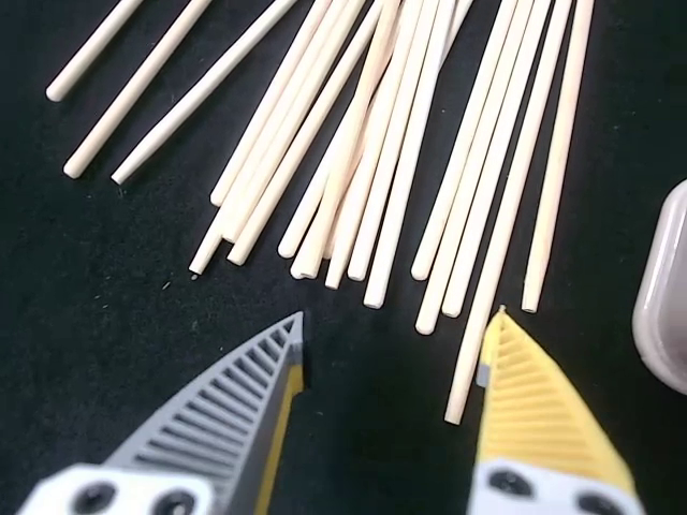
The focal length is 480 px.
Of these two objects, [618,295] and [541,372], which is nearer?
[541,372]

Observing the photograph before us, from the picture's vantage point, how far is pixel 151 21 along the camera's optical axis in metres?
0.202

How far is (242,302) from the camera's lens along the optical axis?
0.557 feet

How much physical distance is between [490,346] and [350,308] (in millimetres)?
59

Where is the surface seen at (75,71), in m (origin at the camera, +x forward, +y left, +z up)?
(0.191, 0.105, 0.073)

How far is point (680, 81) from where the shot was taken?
184 mm

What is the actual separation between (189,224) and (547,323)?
0.131 meters

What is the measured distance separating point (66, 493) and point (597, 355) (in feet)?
0.495

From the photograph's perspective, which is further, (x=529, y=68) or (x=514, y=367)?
(x=529, y=68)

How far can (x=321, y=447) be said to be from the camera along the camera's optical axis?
154 millimetres

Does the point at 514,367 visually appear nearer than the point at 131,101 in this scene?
Yes

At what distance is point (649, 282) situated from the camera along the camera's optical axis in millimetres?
160

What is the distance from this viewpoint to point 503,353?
0.372ft

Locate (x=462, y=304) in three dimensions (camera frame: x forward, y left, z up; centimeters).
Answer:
(16.4, -4.0, -1.6)

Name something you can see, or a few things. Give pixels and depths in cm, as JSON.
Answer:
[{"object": "chopsticks", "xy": [385, 161], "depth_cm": 17.8}]

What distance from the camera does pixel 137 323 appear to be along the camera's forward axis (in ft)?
0.555

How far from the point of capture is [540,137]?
18.2 cm

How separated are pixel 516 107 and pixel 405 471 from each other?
135mm
